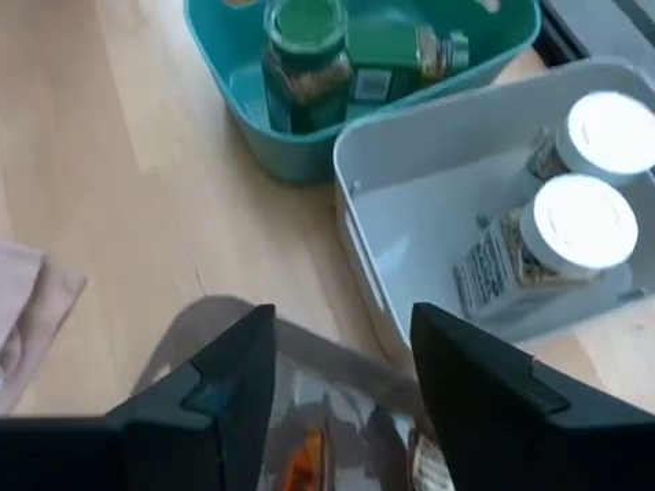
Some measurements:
(1) Quick one: lateral offset from the jaws to the teal bin at (301, 159)? Roughly is fine.
Solution: 1 cm to the left
(2) Gripper aimed at the white bin at (415, 235), within 4 cm? Return a boolean.
Solution: false
(3) Does the TCP fall short of the white bin at (415, 235) after 30 cm along its heading? Return a boolean.
Solution: false
(4) Along the tool's up/down axis, how far is the teal bin at (301, 159) from the gripper's pointing line? Roughly is fine.
Solution: 1 cm up
(5) Along the direction of approach, how far does the teal bin at (301, 159) lie ahead of the tips? Roughly is fine.
Solution: 18 cm
